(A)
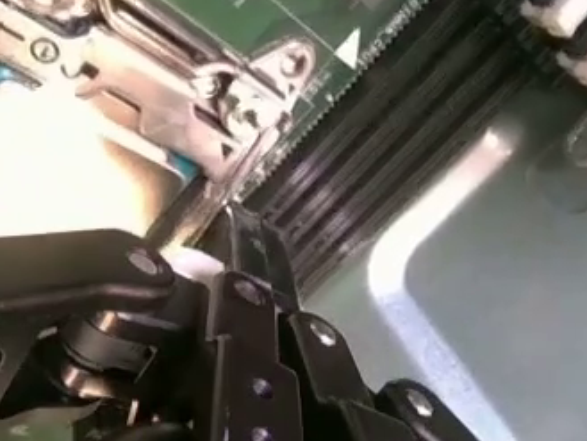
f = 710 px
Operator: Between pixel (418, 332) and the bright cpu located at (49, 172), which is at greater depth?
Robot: pixel (418, 332)
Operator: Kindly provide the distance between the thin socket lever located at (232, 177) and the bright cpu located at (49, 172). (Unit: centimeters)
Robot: around 4.0 cm
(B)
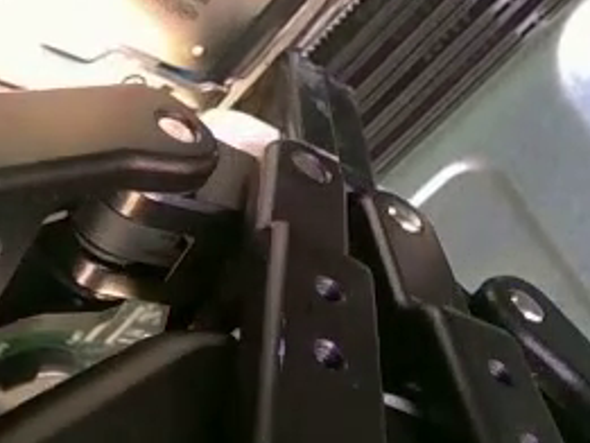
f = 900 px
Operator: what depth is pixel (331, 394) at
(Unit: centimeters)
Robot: around 7.8 cm
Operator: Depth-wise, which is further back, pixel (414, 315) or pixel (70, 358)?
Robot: pixel (70, 358)
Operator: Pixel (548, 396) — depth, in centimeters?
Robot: around 10.8 cm
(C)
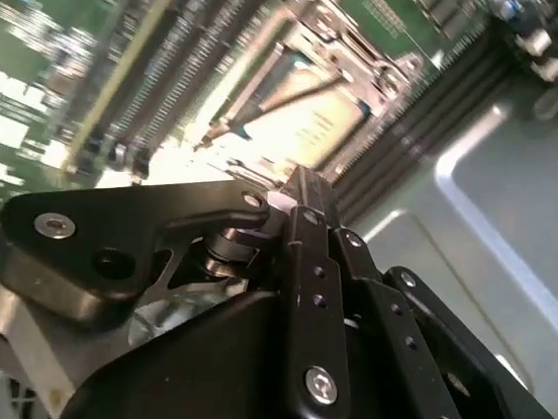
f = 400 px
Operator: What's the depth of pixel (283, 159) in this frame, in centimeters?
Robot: around 18.4 cm
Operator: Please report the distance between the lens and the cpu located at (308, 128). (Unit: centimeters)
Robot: around 17.5 cm
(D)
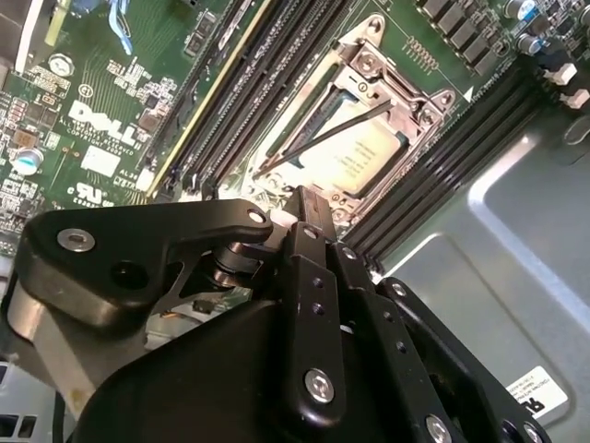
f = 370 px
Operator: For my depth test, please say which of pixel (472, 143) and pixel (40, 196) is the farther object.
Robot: pixel (472, 143)
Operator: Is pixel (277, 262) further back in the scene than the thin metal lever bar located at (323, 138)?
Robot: no
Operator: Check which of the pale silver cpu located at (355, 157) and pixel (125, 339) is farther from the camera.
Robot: the pale silver cpu located at (355, 157)
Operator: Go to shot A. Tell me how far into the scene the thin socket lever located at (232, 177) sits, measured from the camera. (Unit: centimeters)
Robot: around 15.0 cm
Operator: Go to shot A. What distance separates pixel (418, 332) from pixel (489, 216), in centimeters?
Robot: around 3.4 cm
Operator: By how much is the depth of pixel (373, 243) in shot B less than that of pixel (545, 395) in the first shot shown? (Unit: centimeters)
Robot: 4.7 cm
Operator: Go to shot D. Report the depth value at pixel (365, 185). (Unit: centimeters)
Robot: around 19.7 cm
